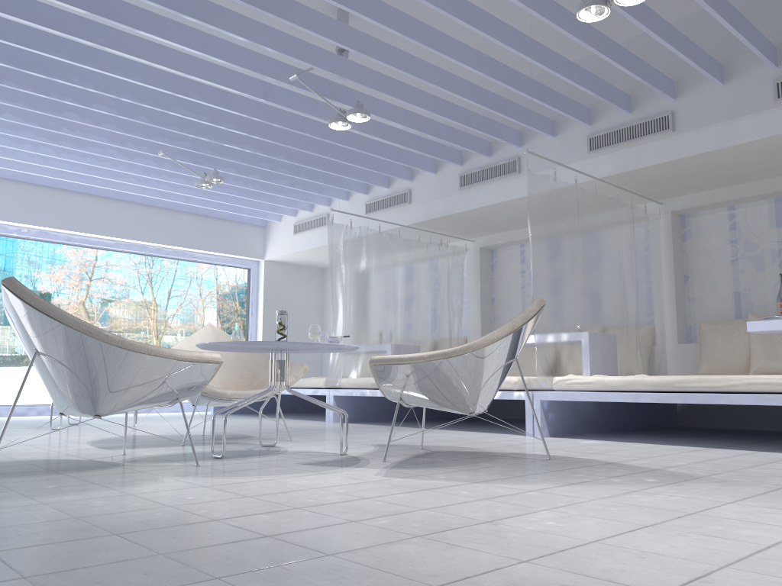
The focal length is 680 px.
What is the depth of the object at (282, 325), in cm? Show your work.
Opposite edges: (282, 309), (281, 340)
Actual span ≈ 16.1 cm
Span in the image = √((282 - 281)² + (340 - 309)²) = 31 px
Distance = focal length · actual span / span in the image = 680 · 16.1 / 31 = 353.2 cm
